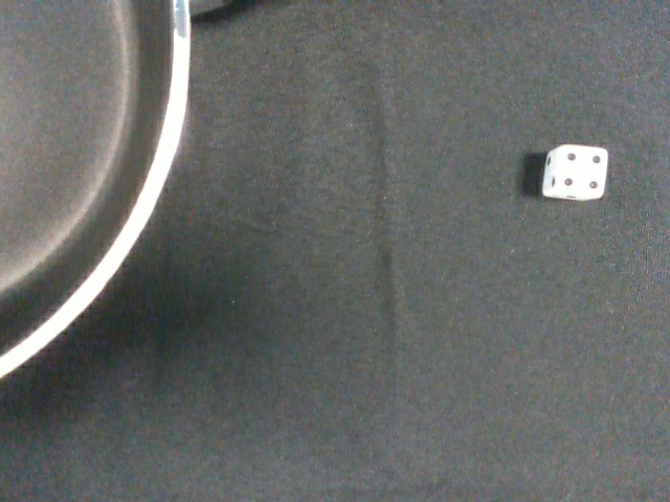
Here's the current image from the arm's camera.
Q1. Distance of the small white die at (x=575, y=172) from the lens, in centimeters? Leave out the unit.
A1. 22.0

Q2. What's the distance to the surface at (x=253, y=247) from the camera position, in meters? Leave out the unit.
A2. 0.230

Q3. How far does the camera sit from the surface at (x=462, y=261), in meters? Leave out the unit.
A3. 0.229

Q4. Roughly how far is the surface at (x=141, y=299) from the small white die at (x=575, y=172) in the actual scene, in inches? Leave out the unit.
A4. 6.3

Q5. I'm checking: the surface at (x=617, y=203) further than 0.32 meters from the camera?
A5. No.

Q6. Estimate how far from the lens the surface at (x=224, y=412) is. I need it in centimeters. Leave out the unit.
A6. 23.0

